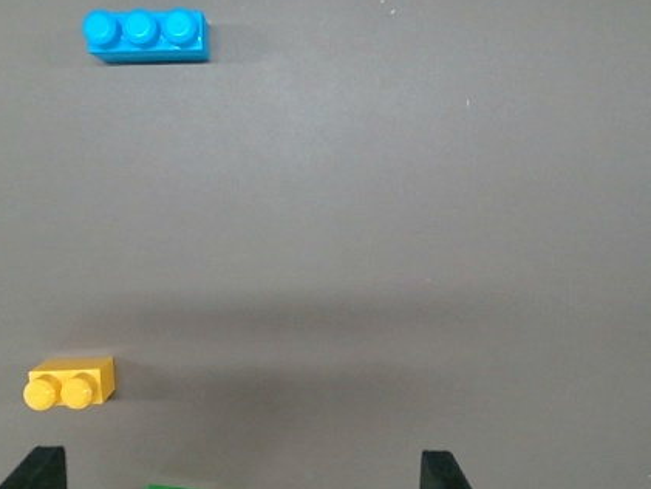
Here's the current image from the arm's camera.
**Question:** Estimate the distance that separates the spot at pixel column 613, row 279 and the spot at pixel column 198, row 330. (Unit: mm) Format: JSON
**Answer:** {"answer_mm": 374}

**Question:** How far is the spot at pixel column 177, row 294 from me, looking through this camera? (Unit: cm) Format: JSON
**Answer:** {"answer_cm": 53.2}

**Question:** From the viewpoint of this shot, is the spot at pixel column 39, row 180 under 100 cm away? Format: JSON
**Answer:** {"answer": true}

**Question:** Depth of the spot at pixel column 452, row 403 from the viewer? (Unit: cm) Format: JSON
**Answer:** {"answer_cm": 55.5}

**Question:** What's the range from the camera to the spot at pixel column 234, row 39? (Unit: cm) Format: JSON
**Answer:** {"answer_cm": 51.2}

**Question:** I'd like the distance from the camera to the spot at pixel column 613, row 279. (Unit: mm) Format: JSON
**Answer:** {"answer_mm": 551}

